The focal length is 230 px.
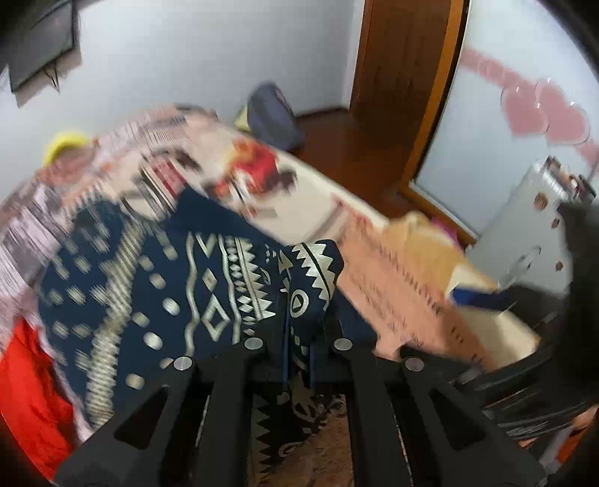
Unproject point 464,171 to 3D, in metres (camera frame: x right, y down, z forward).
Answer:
(0.736, -0.316, 0.805)

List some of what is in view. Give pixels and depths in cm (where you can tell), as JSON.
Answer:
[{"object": "printed bedspread", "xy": [284, 187], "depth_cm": 36.4}, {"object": "red cloth", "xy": [26, 381]}]

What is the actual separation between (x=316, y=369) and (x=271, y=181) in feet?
1.121

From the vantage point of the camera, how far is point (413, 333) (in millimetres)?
202

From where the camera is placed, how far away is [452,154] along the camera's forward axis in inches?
32.07

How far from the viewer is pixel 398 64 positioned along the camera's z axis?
3.906ft

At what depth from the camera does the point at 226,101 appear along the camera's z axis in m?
1.162

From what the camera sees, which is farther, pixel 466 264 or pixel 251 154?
pixel 251 154

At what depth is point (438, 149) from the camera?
2.818ft

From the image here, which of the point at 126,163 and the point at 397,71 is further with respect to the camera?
the point at 397,71

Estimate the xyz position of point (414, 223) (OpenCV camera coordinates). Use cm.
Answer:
(15.9, -2.5, 29.3)

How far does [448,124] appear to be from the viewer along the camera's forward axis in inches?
29.49

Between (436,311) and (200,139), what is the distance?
48.2 cm

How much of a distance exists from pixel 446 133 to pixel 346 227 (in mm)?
887

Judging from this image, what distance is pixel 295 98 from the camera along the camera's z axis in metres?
1.481

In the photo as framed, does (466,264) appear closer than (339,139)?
Yes

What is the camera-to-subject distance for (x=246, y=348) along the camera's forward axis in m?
0.072

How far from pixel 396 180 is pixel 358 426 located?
138.6cm
